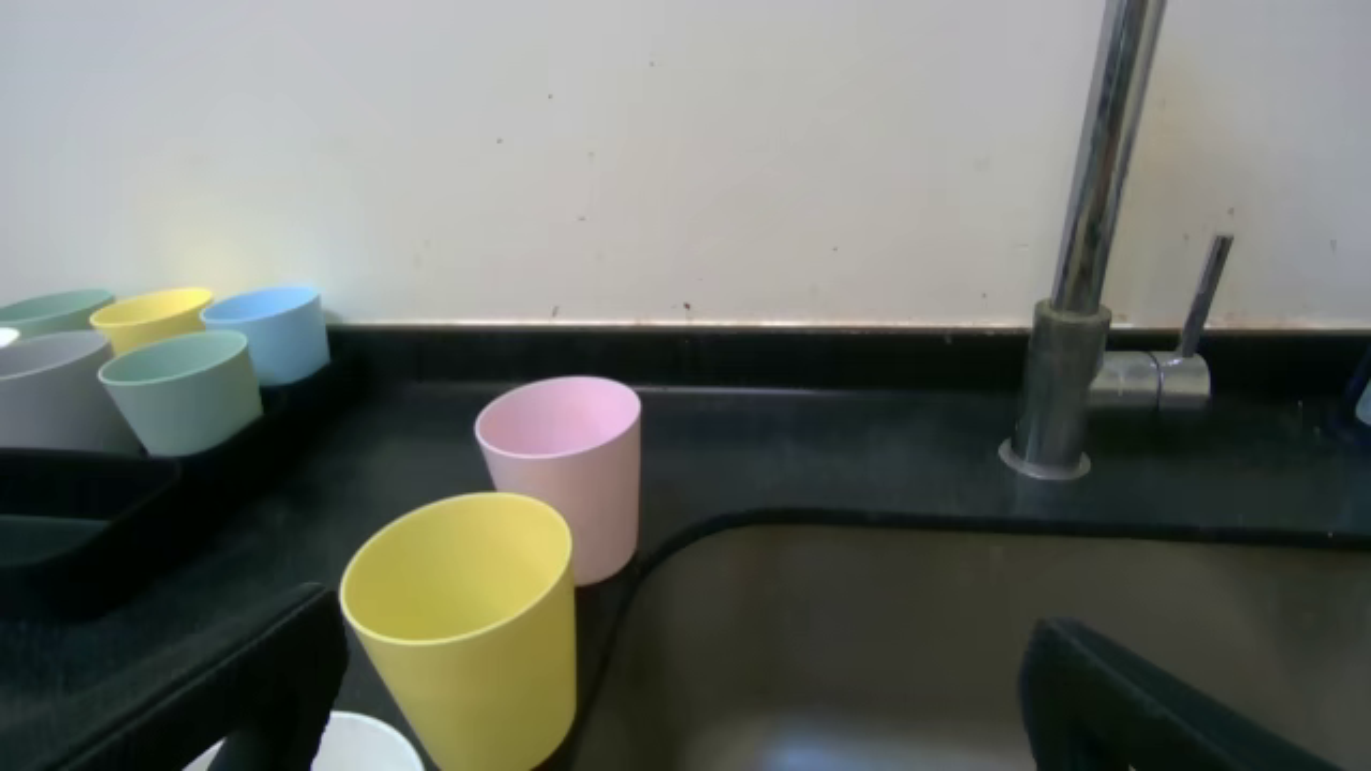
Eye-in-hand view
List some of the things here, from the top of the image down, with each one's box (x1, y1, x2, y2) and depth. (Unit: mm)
- metal faucet: [1000, 0, 1232, 480], 363 mm
- yellow cup: [90, 287, 212, 356], 469 mm
- blue cup: [201, 287, 330, 386], 474 mm
- green cup: [0, 289, 114, 338], 535 mm
- gray cup: [0, 330, 139, 454], 407 mm
- gray cup: [99, 332, 261, 456], 390 mm
- black tray: [0, 360, 364, 621], 402 mm
- pink cup: [476, 377, 641, 585], 350 mm
- yellow cup: [341, 493, 576, 771], 261 mm
- sink basin: [572, 525, 1371, 771], 303 mm

